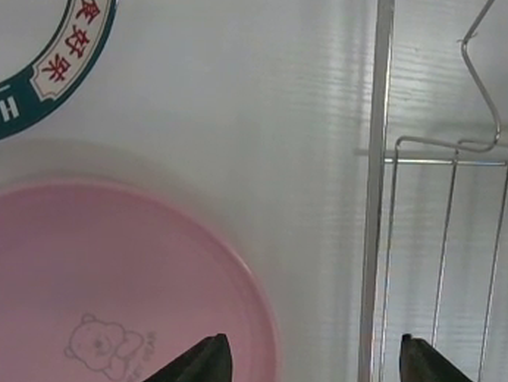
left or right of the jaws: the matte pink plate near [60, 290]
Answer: Left.
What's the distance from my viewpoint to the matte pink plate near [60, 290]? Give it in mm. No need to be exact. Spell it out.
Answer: Three hundred nine millimetres.
